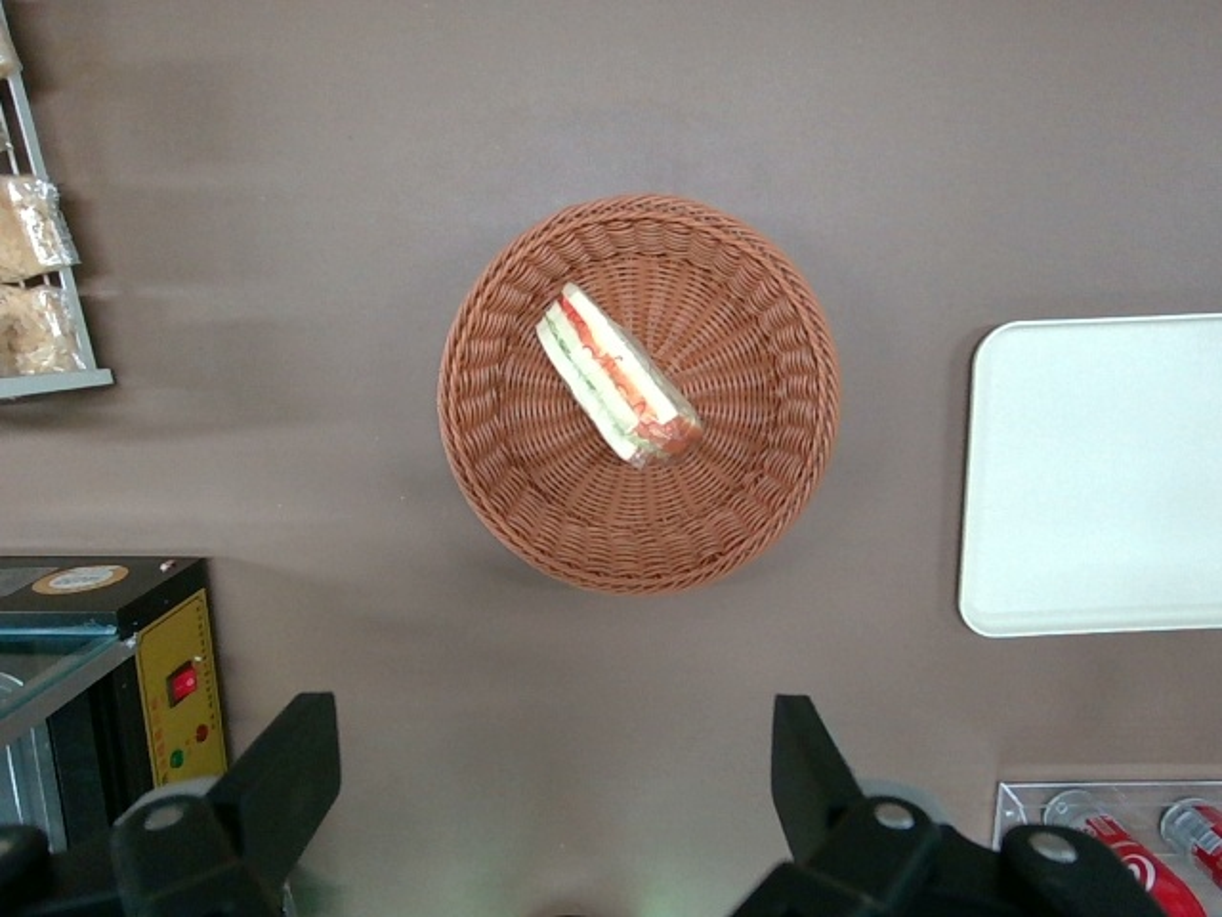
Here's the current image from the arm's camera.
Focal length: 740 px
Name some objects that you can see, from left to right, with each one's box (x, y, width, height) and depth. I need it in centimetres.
1. packaged bread: [0, 285, 86, 91]; 54.6 cm
2. brown wicker basket: [439, 195, 399, 399]; 56.7 cm
3. packaged bread: [537, 283, 166, 185]; 47.8 cm
4. white tray: [959, 315, 263, 321]; 61.4 cm
5. clear plastic container: [993, 781, 229, 136]; 66.6 cm

